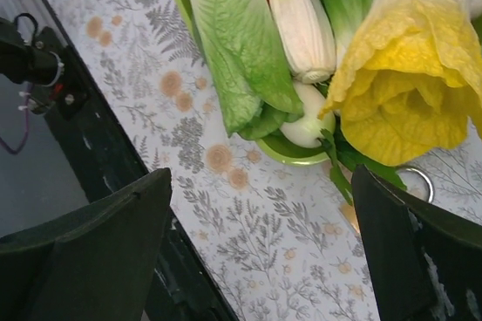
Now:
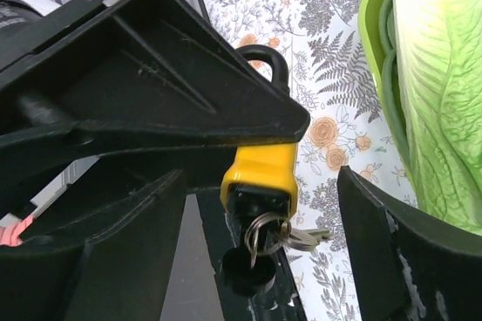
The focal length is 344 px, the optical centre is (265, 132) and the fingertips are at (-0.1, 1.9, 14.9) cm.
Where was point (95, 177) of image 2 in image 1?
out of view
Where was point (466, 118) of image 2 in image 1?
[230, 27]
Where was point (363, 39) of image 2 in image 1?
[176, 0]
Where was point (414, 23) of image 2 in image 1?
out of view
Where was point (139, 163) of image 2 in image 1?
out of view
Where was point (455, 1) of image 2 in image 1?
out of view
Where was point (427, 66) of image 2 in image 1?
[204, 0]
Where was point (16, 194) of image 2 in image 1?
out of view
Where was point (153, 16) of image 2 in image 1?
out of view
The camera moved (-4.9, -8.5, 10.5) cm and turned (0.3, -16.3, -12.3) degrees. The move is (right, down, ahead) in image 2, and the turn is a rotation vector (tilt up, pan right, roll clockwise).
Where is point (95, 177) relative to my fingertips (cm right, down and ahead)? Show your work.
In image 1: out of view, so can't triangulate
Depth ~ 16.1 cm
Right of the camera = (x - centre x) * depth / focal length = (95 - 265) * 16.1 / 344 = -8.0 cm
Down from the camera = (y - centre y) * depth / focal length = (177 - 132) * 16.1 / 344 = 2.1 cm
From the fingertips = (right, down, depth) - fingertips = (-8.0, 2.1, 16.1) - (-0.1, 1.9, 14.9) = (-7.9, 0.2, 1.2) cm
Between the fingers? no
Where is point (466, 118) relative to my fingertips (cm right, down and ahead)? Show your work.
In image 1: (230, 27)
Lens distortion: small
Without the rotation = (230, 27) rotated by (-0.3, 16.3, 12.3) degrees = (352, 32)
Shift in x = 352 - 466 = -114 px
Pixels from centre = 352 - 265 = 87 px
Depth = (focal length * move right - pixels from centre * move ahead) / shift = (344 * (-4.9) - 87 * 10.5) / (-114) = (-1685.6 - 913.5) / (-114) = -2599.1 / (-114) = 22.8 cm
Right of the camera ~ 13.5 cm
Down from the camera ~ -0.9 cm
From the fingertips = (right, down, depth) - fingertips = (13.5, -0.9, 22.8) - (-0.1, 1.9, 14.9) = (13.6, -2.8, 7.9) cm
Between the fingers? no
